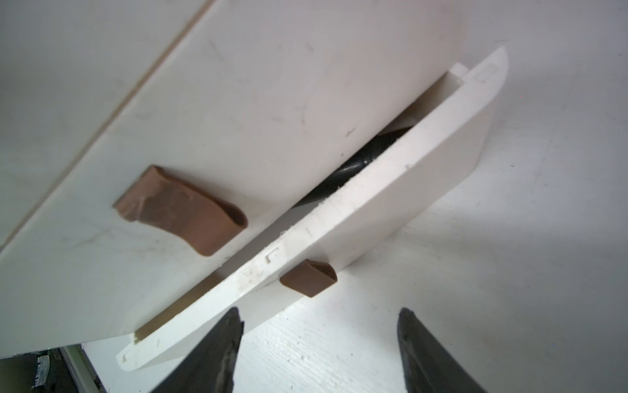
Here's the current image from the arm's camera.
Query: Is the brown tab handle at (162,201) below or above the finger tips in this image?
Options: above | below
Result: above
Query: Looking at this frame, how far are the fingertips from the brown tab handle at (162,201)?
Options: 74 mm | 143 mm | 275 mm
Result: 74 mm
